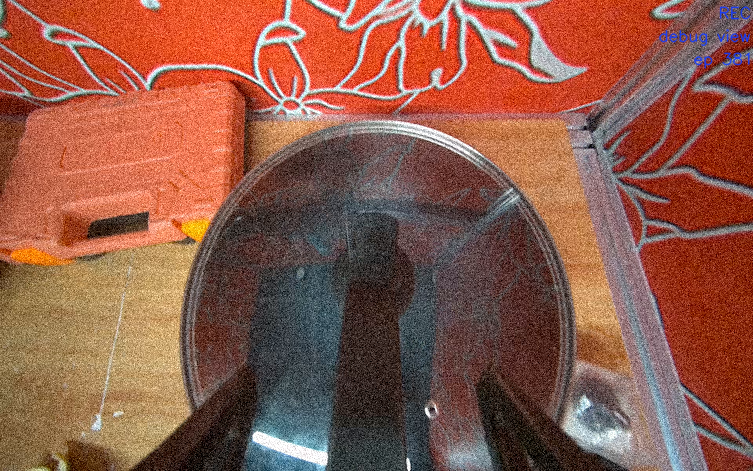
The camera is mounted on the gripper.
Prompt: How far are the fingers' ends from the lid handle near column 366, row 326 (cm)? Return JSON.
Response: {"result_cm": 4.5}

